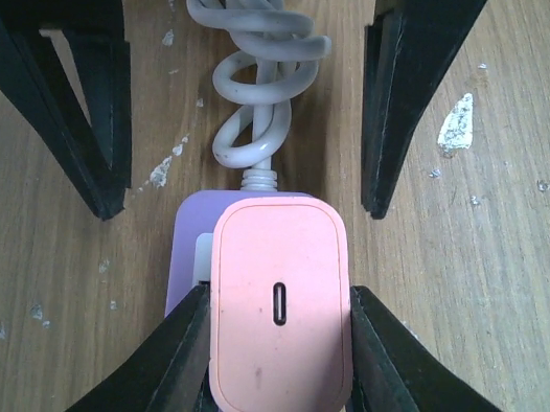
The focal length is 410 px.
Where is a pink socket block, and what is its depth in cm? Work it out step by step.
Position in the image: (271, 365)
Endpoints: (211, 304), (349, 304)
Size in pixels = 349 - 211 = 138 px
True size ≈ 2.7 cm
Depth = focal length × true size / size in pixels = 410 × 2.7 / 138 = 8.0 cm
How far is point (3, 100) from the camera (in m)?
0.186
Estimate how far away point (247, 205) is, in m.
0.085
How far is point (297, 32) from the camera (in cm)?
15.0
